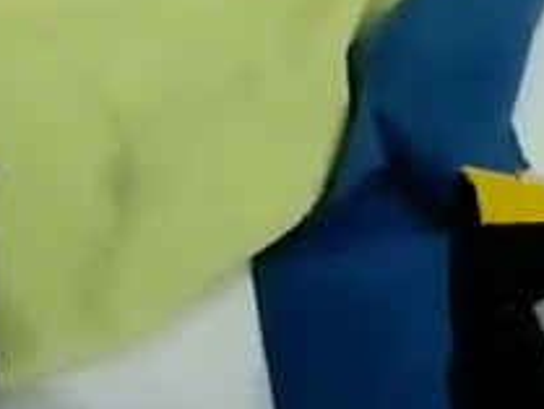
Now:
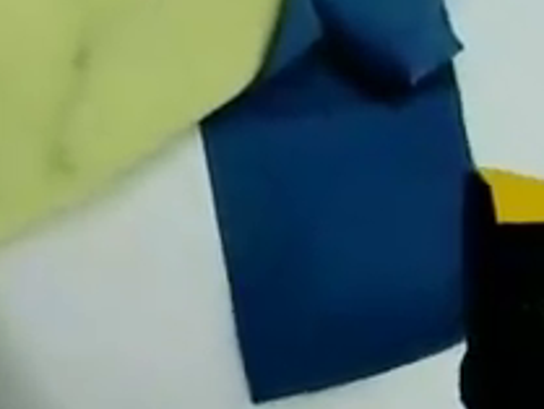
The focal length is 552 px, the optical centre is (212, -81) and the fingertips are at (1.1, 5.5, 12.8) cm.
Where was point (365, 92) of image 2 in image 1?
[429, 221]
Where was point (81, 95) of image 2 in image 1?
[121, 219]
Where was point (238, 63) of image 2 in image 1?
[294, 191]
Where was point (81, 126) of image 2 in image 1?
[121, 257]
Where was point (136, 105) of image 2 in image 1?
[182, 237]
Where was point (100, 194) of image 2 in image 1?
[140, 340]
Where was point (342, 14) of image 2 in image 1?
[407, 137]
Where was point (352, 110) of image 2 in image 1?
[415, 242]
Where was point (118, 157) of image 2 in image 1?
[161, 303]
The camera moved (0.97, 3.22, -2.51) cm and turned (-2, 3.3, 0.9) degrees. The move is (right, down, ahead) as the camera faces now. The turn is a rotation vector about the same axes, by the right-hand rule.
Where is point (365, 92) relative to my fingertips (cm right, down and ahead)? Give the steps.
Match in image 1: (429, 221)
Lens distortion: too large to triangulate
Depth by eye: about 19.6 cm
Right of the camera: about 5.8 cm
Down from the camera: about 6.5 cm
Offset = (right, down, depth) - fingertips = (5.8, 6.5, 19.6) - (1.1, 5.5, 12.8) = (4.7, 1.0, 6.8) cm
Between the fingers? no
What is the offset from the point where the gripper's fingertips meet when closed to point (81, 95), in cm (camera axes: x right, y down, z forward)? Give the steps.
Match in image 1: (121, 219)
Lens distortion: too large to triangulate
Depth by eye: about 18.2 cm
Right of the camera: about -4.5 cm
Down from the camera: about 6.1 cm
Offset = (right, down, depth) - fingertips = (-4.5, 6.1, 18.2) - (1.1, 5.5, 12.8) = (-5.6, 0.6, 5.4) cm
Between the fingers? no
